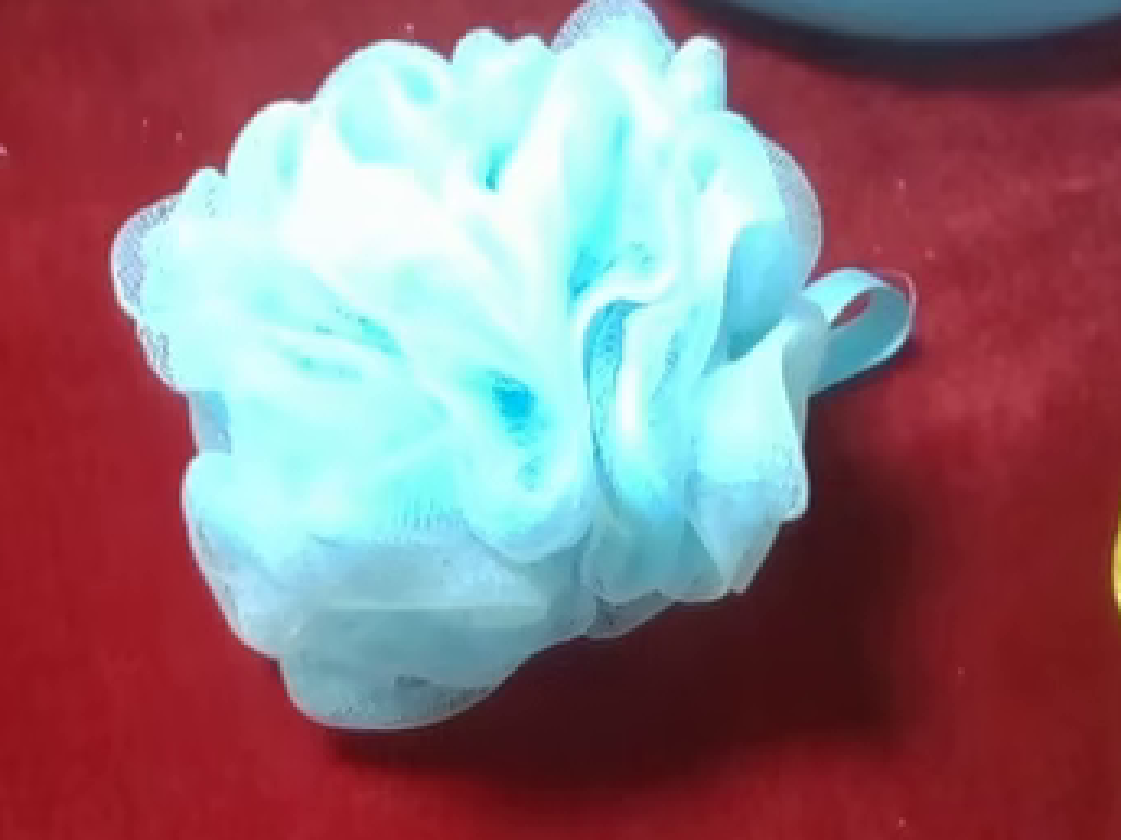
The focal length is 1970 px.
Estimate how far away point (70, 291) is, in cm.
47.1
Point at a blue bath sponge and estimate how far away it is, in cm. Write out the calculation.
Pixel: (493, 350)
Opposite edges: (182, 480), (816, 205)
Size in the image = √((816 − 182)² + (480 − 205)²) = 691 px
Actual size ≈ 12.6 cm
Distance from the camera = focal length × actual size / size in the image = 1970 × 12.6 / 691 = 35.9 cm
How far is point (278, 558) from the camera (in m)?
0.35
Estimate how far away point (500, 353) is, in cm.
33.5
